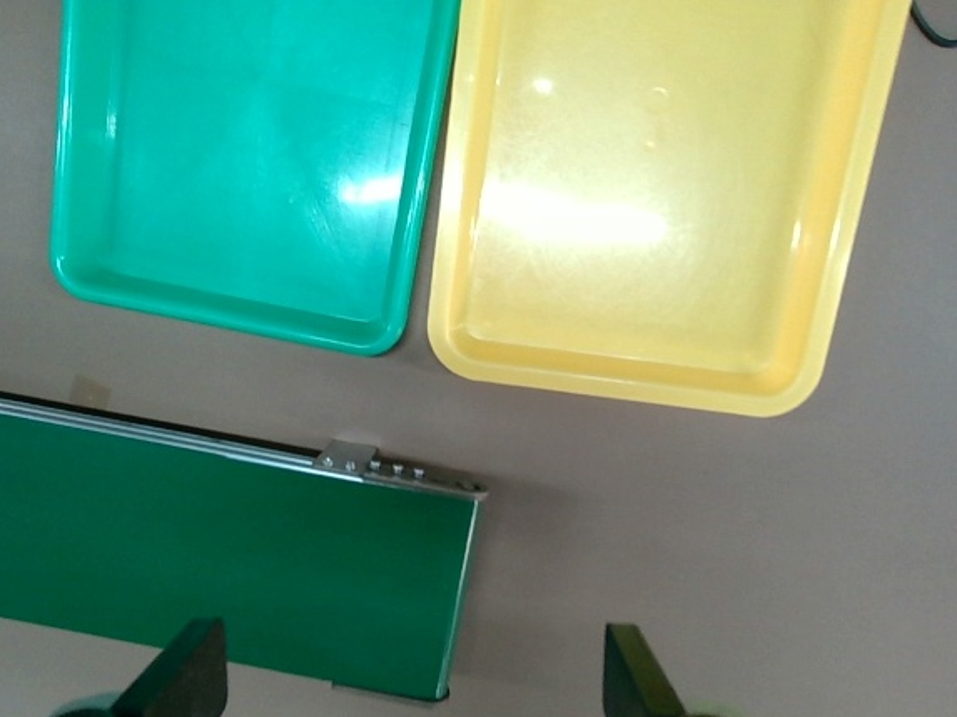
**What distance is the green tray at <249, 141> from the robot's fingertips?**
The green tray at <249, 141> is 39.5 centimetres away.

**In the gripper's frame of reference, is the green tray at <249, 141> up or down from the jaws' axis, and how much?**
Shift 20.8 centimetres up.

